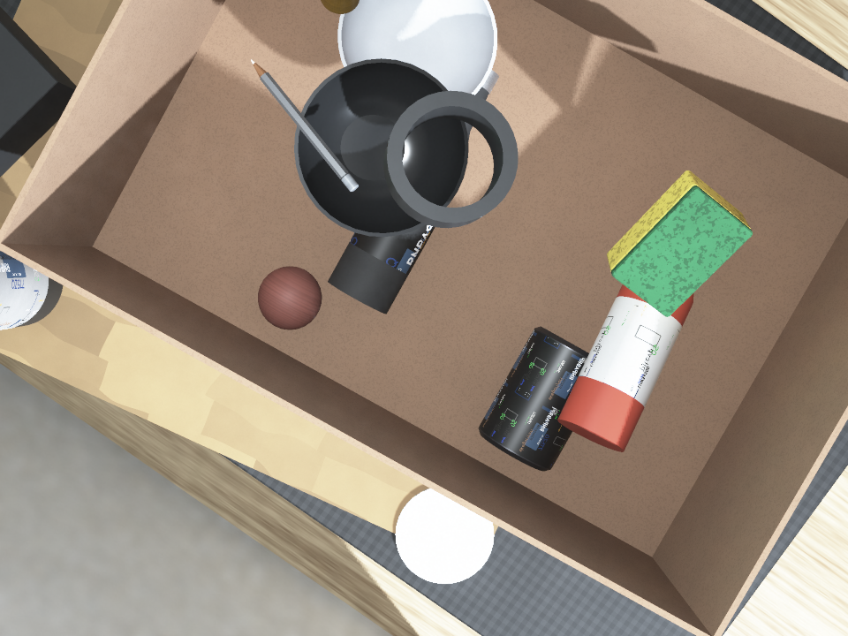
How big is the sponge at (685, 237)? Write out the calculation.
Real size ≈ 9.7 cm
Edges: (634, 291), (723, 198)
Size in the image = √((723 − 634)² + (291 − 198)²) = 129 px
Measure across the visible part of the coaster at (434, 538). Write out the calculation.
Real size ≈ 9.0 cm
Edges: (398, 518), (483, 565)
Size in the image = √((483 − 398)² + (565 − 518)²) = 97 px
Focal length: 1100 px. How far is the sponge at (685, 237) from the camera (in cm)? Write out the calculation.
Depth = focal length × real size ÷ size in the image = 1100 × 9.7 ÷ 129 = 82.7 cm
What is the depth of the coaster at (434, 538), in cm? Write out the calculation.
Depth = focal length × real size ÷ size in the image = 1100 × 9.0 ÷ 97 = 102.1 cm
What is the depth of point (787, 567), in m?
1.840
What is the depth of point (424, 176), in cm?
91.9
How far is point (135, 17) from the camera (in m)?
0.806
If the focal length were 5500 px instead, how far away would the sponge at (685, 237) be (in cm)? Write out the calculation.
Depth = focal length × real size ÷ size in the image = 5500 × 9.7 ÷ 129 = 413.6 cm
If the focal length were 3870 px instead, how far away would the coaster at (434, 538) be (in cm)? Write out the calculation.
Depth = focal length × real size ÷ size in the image = 3870 × 9.0 ÷ 97 = 359.1 cm
